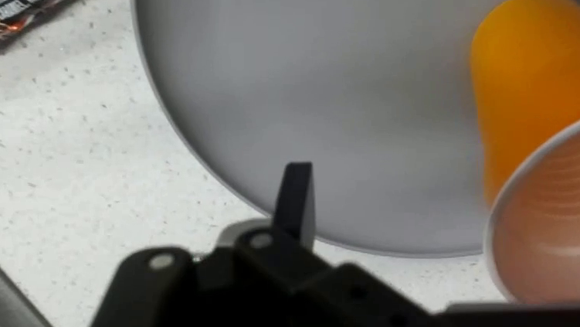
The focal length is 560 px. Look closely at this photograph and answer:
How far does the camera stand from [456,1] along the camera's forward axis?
0.789 feet

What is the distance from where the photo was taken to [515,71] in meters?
0.185

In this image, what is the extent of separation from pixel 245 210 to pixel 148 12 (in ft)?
0.427

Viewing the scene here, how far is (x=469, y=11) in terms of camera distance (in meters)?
0.242

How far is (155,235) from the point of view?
357 mm

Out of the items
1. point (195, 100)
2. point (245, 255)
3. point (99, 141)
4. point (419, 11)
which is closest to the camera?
point (245, 255)

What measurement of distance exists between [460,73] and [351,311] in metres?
0.200

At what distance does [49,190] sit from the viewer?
345 mm

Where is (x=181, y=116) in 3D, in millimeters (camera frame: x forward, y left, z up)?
(284, 53, 23)

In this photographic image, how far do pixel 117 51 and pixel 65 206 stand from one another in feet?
0.374

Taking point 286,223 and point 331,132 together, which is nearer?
point 286,223

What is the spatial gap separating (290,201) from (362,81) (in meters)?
0.148

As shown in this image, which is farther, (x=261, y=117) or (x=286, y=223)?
(x=261, y=117)

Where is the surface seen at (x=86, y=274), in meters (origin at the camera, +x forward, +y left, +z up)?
(0.385, 0.128, -0.069)

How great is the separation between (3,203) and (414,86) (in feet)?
0.820

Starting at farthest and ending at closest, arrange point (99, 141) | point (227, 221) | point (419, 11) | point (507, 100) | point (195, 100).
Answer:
point (227, 221) > point (99, 141) > point (195, 100) > point (419, 11) > point (507, 100)

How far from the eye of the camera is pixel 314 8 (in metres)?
0.252

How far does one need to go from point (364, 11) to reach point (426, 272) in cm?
17.8

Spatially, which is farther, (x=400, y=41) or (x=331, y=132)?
(x=331, y=132)

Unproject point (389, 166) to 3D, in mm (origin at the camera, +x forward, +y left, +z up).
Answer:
(299, -53, -2)

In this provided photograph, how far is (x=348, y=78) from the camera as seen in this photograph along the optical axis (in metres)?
0.270

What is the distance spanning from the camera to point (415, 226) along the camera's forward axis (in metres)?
0.318

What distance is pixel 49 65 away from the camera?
293 millimetres
